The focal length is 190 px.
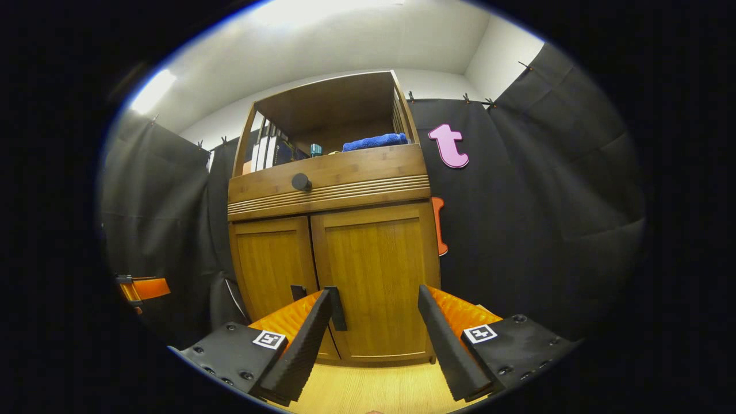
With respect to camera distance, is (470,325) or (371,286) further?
(371,286)

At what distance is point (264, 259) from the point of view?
0.413m

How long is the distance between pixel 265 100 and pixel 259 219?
2.114 feet

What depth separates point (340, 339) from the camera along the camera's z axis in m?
0.377

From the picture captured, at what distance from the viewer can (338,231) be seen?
408 millimetres

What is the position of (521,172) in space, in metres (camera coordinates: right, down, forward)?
(0.868, -0.254, 0.758)

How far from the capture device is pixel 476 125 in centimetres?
90.2

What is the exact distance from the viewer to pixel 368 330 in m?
0.373

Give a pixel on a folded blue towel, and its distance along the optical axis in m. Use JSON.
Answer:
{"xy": [374, 141], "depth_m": 0.472}

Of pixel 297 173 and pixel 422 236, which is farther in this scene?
pixel 297 173

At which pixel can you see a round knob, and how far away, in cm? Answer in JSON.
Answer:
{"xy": [301, 181], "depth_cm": 39.1}

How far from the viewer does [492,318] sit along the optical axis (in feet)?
0.246

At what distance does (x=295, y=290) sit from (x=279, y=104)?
0.843 metres

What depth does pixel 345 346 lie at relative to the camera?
1.228ft

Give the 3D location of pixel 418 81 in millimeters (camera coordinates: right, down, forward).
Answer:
(579, -1718, 1584)

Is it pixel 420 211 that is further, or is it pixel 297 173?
pixel 297 173

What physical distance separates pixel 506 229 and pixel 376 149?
0.856 metres

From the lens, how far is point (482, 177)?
85.2 centimetres

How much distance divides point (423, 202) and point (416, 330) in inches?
14.29
